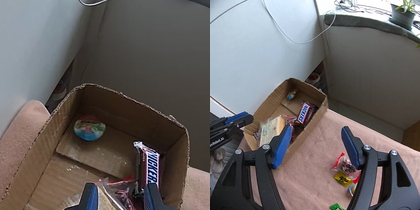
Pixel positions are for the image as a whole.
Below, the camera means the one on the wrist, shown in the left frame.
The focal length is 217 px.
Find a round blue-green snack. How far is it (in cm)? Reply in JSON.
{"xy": [89, 128], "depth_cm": 29.2}
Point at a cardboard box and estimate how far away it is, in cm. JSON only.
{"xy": [174, 153], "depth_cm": 30.3}
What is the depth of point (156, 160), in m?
0.27
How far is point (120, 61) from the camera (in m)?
0.69
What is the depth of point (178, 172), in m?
0.27
